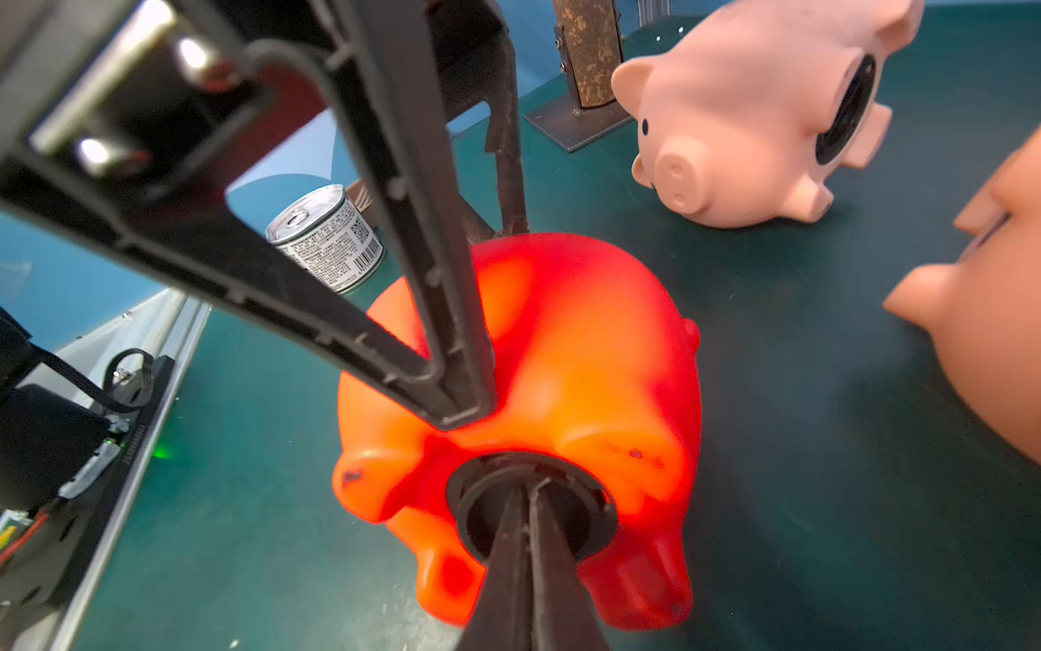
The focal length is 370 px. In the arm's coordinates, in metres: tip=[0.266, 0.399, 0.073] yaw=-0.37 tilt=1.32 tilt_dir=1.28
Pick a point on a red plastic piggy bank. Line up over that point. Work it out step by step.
Red plastic piggy bank: at (591, 349)
Going straight down, the gripper lands at: (521, 513)
Gap right in the image ≈ 0.028 m
Gap up in the image ≈ 0.017 m
Image right, in the arm's axes = (cos(yaw), sin(yaw)) = (cos(-0.37), sin(-0.37)) = (0.932, -0.362)
Image up, in the arm's axes = (-sin(yaw), cos(yaw)) = (0.362, 0.932)
Move = gap right × image right + gap up × image up = 0.028 × (0.932, -0.362) + 0.017 × (0.362, 0.932) = (0.032, 0.006) m
Target = tip + move = (0.266, 0.399) + (0.032, 0.006) = (0.298, 0.405) m
Distance to move = √(0.032² + 0.006²) = 0.033 m
Already lined up (within 0.02 m)? 0.033 ≥ 0.02, so no
